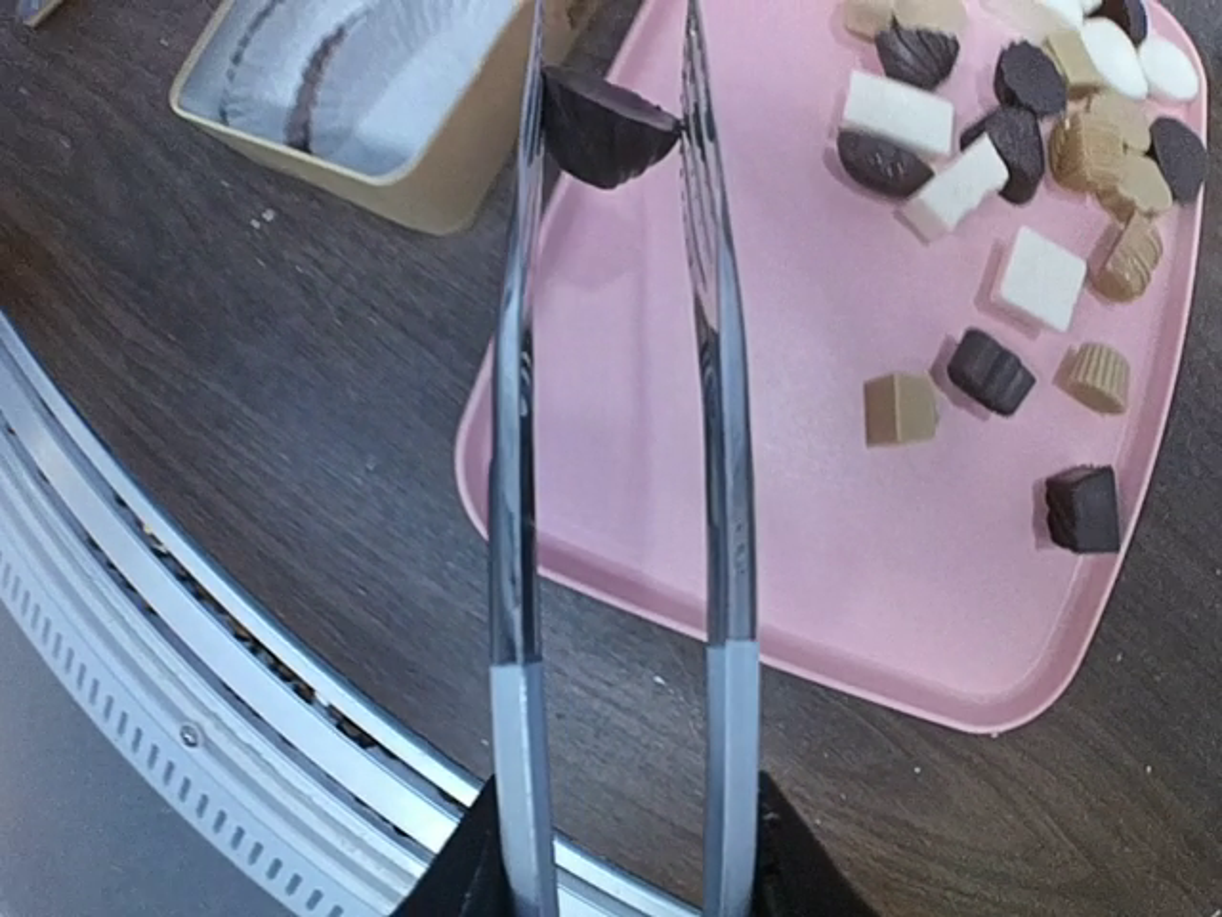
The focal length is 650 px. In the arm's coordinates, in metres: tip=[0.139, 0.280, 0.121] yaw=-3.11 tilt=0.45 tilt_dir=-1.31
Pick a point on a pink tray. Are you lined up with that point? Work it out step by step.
Pink tray: at (631, 497)
Going straight down, the gripper lands at: (668, 630)
Offset right in the image ~ -0.011 m
Offset up in the image ~ 0.043 m
Image right, in the arm's axes = (cos(yaw), sin(yaw)) = (cos(-3.11), sin(-3.11)) = (-1.000, -0.032)
Image up, in the arm's axes = (-sin(yaw), cos(yaw)) = (0.032, -1.000)
Move = offset right * image right + offset up * image up = -0.011 * (-1.000, -0.032) + 0.043 * (0.032, -1.000) = (0.012, -0.043) m
Goal = tip + move = (0.139, 0.280) + (0.012, -0.043) = (0.151, 0.237) m
Length of the move = sqrt(0.012**2 + (-0.043)**2) = 0.045 m
Lined up (within 0.02 m)? 0.045 >= 0.02, so no
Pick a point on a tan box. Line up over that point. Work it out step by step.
Tan box: at (411, 184)
Going straight down, the gripper lands at: (668, 630)
Offset right in the image ~ -0.065 m
Offset up in the image ~ 0.132 m
Image right, in the arm's axes = (cos(yaw), sin(yaw)) = (cos(-3.11), sin(-3.11)) = (-1.000, -0.032)
Image up, in the arm's axes = (-sin(yaw), cos(yaw)) = (0.032, -1.000)
Move = offset right * image right + offset up * image up = -0.065 * (-1.000, -0.032) + 0.132 * (0.032, -1.000) = (0.069, -0.130) m
Goal = tip + move = (0.139, 0.280) + (0.069, -0.130) = (0.208, 0.150) m
Length of the move = sqrt(0.069**2 + (-0.130)**2) = 0.147 m
Already lined up (within 0.02 m)? 0.147 >= 0.02, so no
